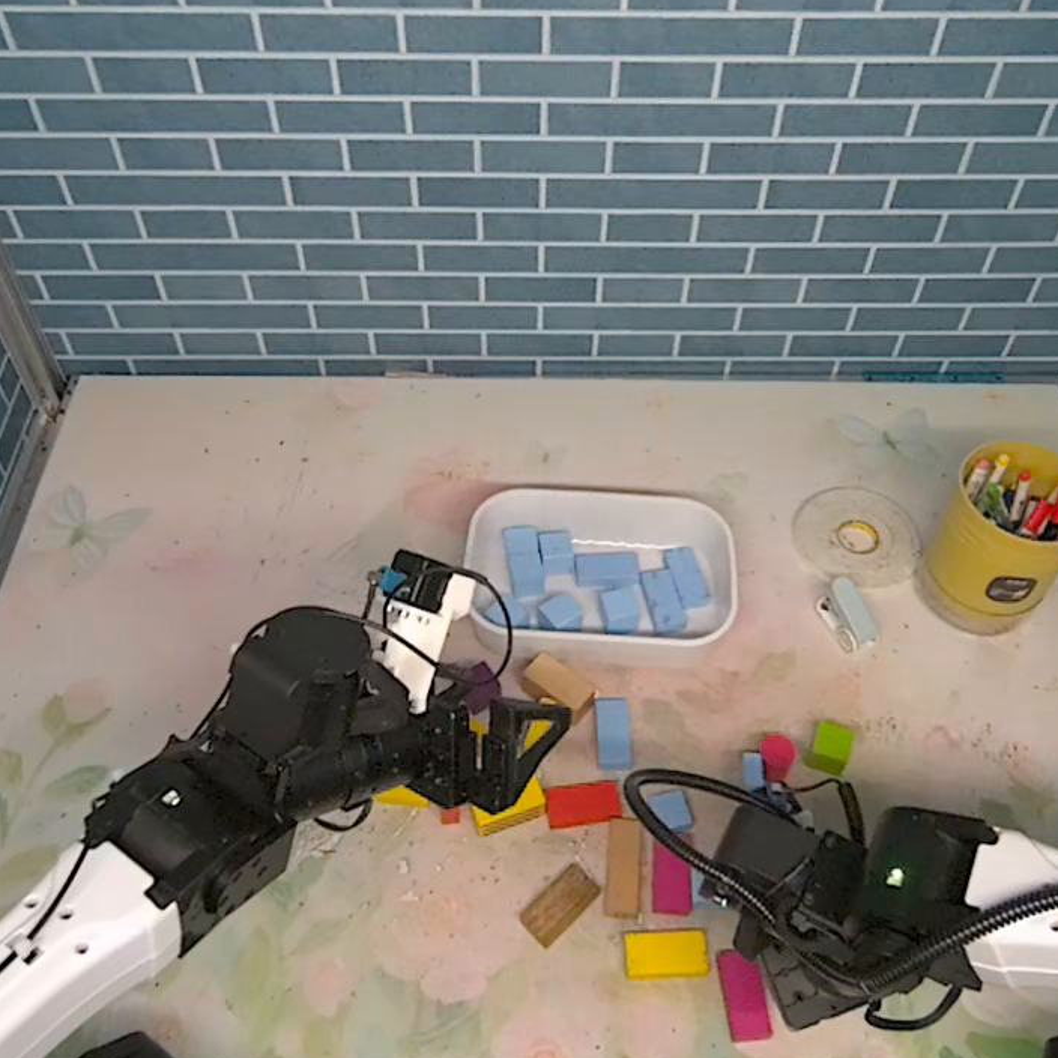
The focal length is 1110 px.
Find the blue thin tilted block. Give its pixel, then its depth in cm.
(666, 612), 103.4 cm
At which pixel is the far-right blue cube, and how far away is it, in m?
(622, 609), 1.029 m
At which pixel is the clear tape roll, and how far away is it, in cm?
(864, 537), 110.0 cm
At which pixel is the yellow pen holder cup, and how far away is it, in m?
(1016, 516), 0.999 m
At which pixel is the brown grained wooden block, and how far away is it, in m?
(558, 905), 0.857 m
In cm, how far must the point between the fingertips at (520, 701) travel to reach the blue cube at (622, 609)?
29.4
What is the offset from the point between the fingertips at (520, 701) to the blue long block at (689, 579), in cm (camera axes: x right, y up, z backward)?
15.7, 5.6, -30.6
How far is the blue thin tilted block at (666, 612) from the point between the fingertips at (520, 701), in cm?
31.3
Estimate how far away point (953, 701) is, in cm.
99.5
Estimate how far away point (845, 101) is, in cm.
100.8
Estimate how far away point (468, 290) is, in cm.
118.0
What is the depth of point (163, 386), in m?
1.245
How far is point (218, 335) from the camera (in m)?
1.227
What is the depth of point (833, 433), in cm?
120.4
